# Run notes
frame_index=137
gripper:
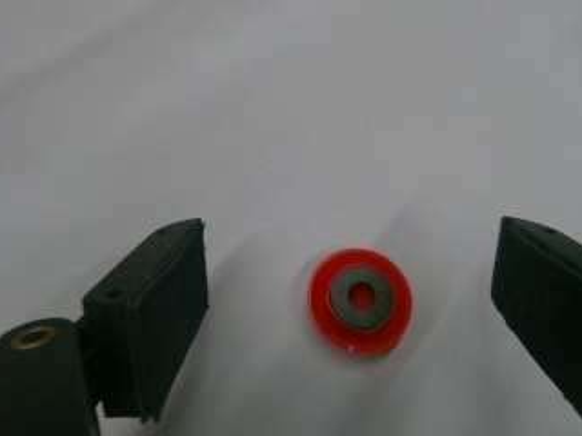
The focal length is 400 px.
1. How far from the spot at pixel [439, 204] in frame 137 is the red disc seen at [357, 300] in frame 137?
1.9 in.
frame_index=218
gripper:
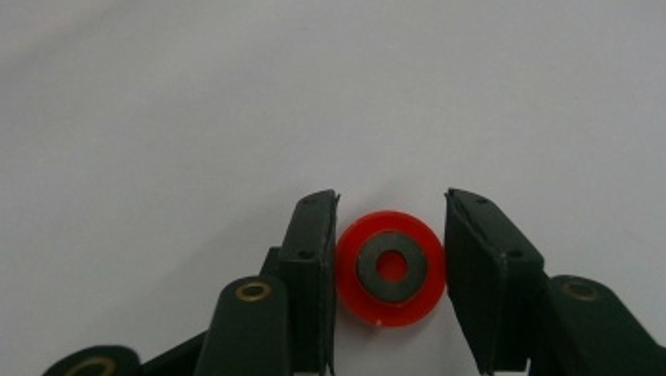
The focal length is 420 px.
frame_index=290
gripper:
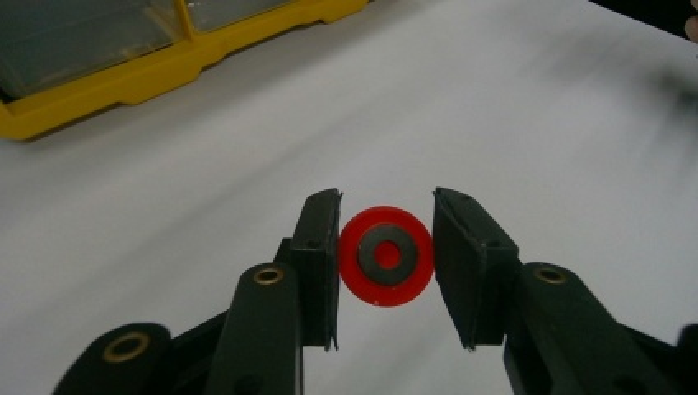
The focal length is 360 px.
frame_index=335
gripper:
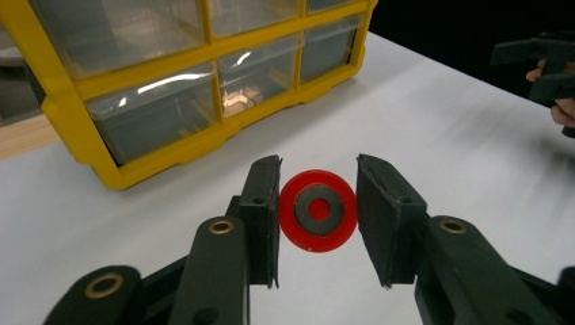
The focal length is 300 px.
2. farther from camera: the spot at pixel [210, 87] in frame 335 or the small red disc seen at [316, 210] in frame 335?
The spot at pixel [210, 87] in frame 335.
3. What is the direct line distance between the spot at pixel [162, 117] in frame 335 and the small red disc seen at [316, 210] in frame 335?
9.8 in.
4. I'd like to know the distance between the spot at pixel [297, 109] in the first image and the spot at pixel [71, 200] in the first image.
3.2 in.
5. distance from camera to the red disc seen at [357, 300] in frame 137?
4.3 in.
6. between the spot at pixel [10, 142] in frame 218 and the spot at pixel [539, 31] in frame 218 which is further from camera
The spot at pixel [539, 31] in frame 218.
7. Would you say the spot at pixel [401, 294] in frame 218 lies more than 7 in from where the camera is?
No.
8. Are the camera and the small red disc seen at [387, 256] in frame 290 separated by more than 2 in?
Yes.
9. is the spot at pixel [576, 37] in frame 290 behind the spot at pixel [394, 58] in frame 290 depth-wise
Yes.
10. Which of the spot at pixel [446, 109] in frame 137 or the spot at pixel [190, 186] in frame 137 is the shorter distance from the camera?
The spot at pixel [190, 186] in frame 137.
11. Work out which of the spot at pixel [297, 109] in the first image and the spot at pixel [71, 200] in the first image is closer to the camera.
The spot at pixel [71, 200] in the first image.
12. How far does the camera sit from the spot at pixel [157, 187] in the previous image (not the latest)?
8.6 in.
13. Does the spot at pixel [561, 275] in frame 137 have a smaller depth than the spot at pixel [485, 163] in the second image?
Yes.
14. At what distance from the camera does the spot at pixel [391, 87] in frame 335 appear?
18.7 in.
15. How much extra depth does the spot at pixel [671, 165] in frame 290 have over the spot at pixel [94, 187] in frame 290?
2.4 in.
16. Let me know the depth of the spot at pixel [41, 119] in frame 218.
5.2 in.
